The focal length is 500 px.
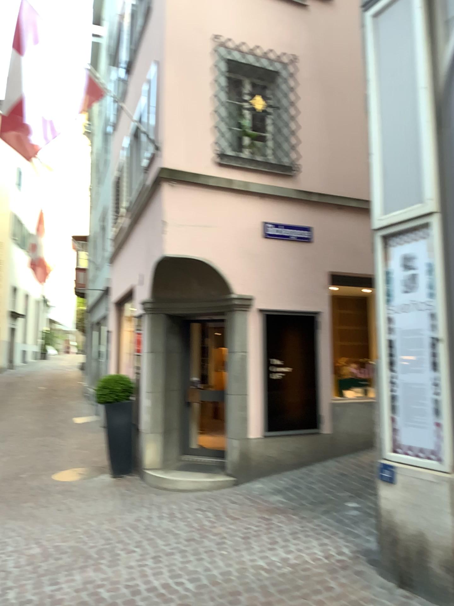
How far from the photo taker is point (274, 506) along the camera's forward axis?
4.85m

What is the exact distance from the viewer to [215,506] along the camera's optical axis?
4906 millimetres

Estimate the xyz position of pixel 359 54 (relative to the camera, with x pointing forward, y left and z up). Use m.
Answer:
(4.57, -1.22, 2.21)

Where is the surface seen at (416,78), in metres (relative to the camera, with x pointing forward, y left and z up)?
(3.35, -1.27, 1.46)

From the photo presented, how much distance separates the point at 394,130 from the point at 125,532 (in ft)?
12.6

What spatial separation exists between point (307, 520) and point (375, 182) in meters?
2.93

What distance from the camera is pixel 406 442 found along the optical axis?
331 centimetres

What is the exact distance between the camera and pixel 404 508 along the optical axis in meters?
3.18

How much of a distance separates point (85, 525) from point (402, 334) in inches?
126

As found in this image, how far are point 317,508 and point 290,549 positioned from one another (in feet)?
3.41

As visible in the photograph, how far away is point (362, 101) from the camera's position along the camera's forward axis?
483 cm

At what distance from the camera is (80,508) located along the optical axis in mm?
4895

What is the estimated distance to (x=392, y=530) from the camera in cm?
326

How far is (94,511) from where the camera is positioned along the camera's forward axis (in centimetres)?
482

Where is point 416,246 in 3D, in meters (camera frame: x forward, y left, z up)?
(3.33, -1.27, 0.33)

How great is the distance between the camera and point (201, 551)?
12.5ft
